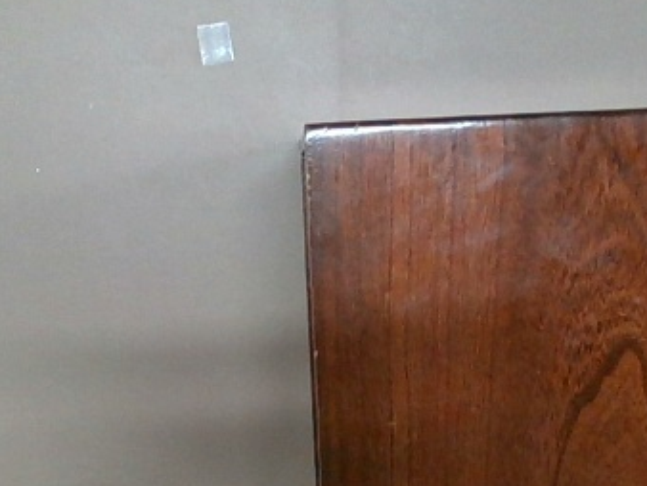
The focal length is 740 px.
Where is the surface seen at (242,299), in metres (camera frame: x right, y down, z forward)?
(-0.064, 0.044, 0.578)

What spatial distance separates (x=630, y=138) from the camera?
1.205 ft

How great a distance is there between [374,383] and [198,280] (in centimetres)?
24.0

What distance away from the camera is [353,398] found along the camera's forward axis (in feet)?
1.223

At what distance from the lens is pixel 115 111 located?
1.831 ft

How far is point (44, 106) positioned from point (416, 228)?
13.14 inches

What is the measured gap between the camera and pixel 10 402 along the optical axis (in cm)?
57.7

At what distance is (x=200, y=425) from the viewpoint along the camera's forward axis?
1.924 ft

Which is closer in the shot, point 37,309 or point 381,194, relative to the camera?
point 381,194

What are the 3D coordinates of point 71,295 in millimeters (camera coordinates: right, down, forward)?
(-198, 41, 571)

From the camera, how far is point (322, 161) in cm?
36.1

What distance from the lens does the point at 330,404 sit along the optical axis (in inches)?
14.67

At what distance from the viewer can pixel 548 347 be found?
0.376 m

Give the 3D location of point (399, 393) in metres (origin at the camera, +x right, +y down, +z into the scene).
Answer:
(0.037, 0.076, 0.374)

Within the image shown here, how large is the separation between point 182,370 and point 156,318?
0.152 feet

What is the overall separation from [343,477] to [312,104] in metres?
0.294

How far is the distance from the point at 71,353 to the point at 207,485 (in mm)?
153

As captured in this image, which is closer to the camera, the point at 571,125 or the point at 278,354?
the point at 571,125

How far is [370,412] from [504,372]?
0.070m

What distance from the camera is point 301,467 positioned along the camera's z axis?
1.948ft

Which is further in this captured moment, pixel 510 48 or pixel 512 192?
pixel 510 48
